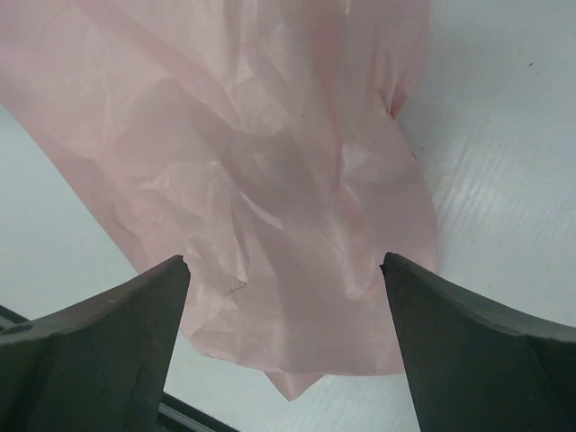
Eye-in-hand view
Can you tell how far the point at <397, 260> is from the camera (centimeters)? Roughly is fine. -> about 14cm
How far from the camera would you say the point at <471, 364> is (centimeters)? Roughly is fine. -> about 8cm
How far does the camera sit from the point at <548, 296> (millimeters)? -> about 209mm
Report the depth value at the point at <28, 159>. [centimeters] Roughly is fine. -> about 28cm
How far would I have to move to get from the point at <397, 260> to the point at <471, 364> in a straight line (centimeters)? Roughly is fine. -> about 6cm
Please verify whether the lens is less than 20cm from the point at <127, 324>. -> yep
